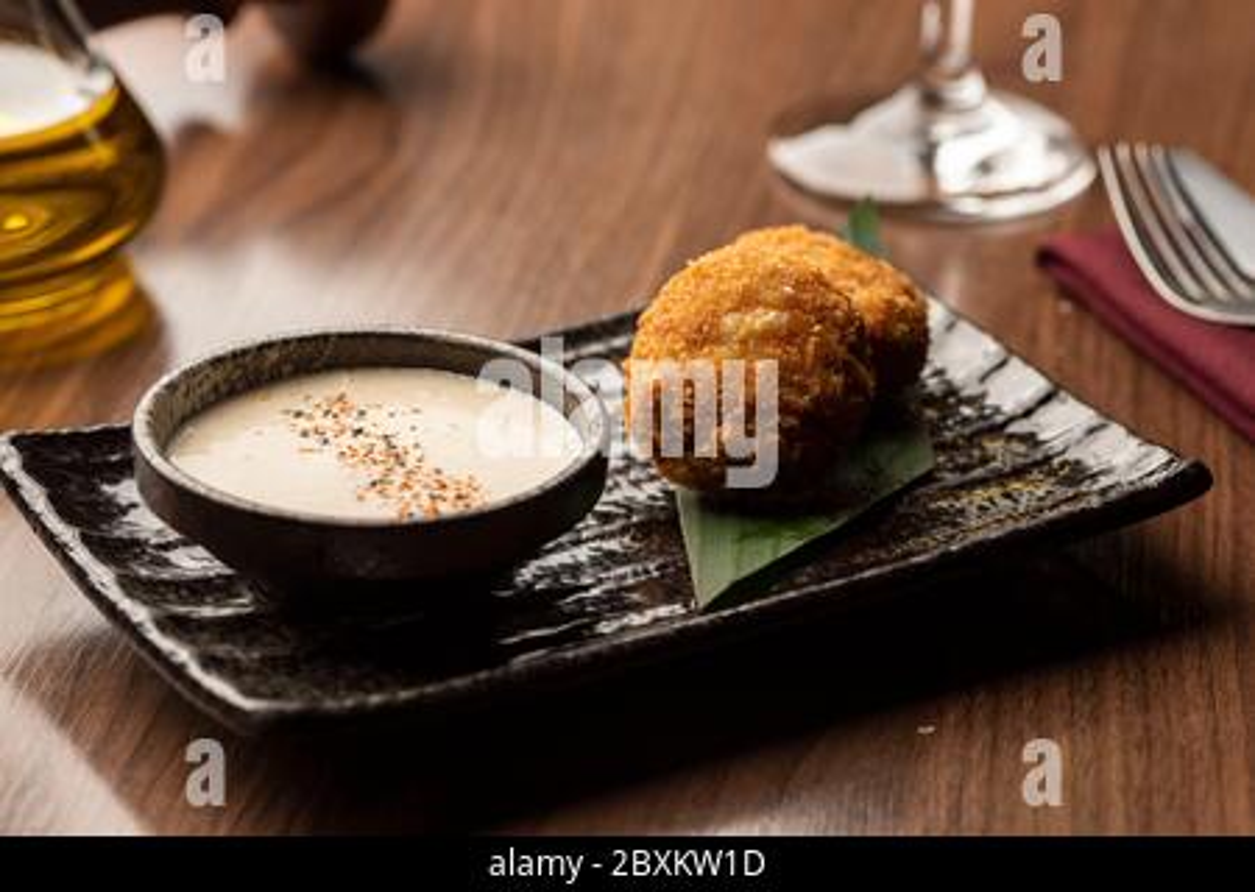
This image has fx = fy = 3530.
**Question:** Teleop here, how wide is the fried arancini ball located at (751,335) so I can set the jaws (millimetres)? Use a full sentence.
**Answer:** The width of the fried arancini ball located at (751,335) is 48 millimetres.

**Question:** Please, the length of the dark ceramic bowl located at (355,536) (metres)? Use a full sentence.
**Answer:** The real-world length of the dark ceramic bowl located at (355,536) comes to approximately 0.085 metres.

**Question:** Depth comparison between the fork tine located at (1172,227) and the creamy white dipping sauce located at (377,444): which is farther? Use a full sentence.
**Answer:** Measured from the camera, the farther of the fork tine located at (1172,227) and the creamy white dipping sauce located at (377,444) is the fork tine.

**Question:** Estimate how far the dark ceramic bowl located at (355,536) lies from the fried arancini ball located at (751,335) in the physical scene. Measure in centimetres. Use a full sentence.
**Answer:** From the fried arancini ball located at (751,335) to the dark ceramic bowl located at (355,536) it is 10.5 centimetres.

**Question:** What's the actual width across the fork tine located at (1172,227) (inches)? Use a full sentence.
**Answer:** The fork tine located at (1172,227) measures 0.2 inches across.

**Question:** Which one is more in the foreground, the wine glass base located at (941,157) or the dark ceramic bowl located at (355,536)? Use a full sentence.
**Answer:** Comparing the wine glass base located at (941,157) and the dark ceramic bowl located at (355,536), the smaller distance from the camera belongs to the dark ceramic bowl.

